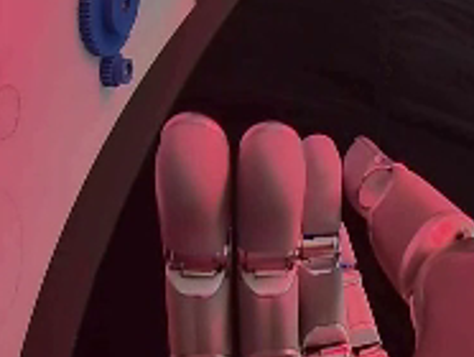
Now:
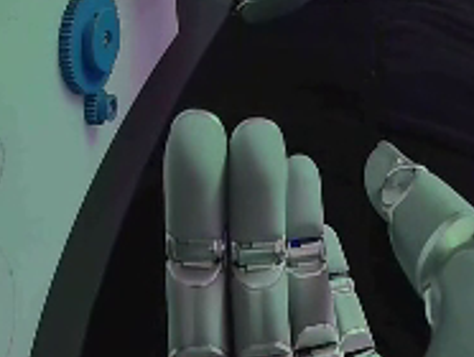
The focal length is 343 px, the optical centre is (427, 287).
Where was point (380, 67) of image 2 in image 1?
[393, 56]
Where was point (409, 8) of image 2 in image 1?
[423, 0]
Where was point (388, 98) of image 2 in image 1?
[400, 86]
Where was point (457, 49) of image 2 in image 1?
[470, 43]
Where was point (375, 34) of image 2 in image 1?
[389, 23]
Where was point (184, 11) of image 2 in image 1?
out of view
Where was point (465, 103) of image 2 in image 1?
out of view
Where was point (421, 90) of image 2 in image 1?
[433, 81]
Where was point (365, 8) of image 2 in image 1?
out of view
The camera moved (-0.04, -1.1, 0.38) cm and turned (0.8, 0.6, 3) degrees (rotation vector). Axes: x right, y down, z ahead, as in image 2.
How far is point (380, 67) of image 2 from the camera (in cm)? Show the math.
Match in image 1: (393, 56)
Lens distortion: too large to triangulate
Estimated depth ≈ 105.6 cm
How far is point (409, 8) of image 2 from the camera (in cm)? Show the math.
Match in image 1: (423, 0)
Lens distortion: too large to triangulate
Estimated depth ≈ 134.4 cm
